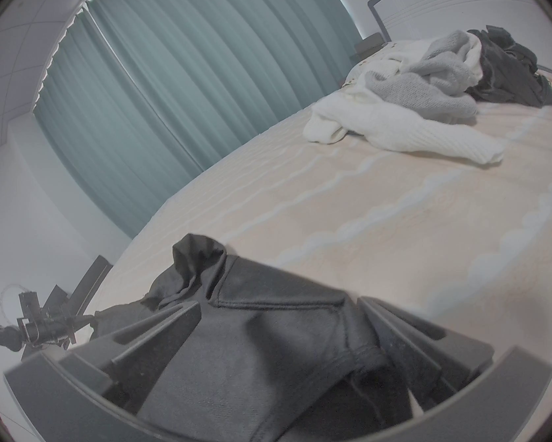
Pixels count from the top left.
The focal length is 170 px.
From the viewpoint of this photo, pixel 263,307 is 11 centimetres away.
Pixel 238,257 appears at a camera distance of 17 centimetres.
The scene depth at pixel 175,114 is 113 centimetres.
The straight-line distance between pixel 313,110 and pixel 212,270 is 32 centimetres.
Measured from the camera, the closer of pixel 212,270 and pixel 188,139 is pixel 212,270.
The range from the camera to pixel 313,110 is 28 centimetres.
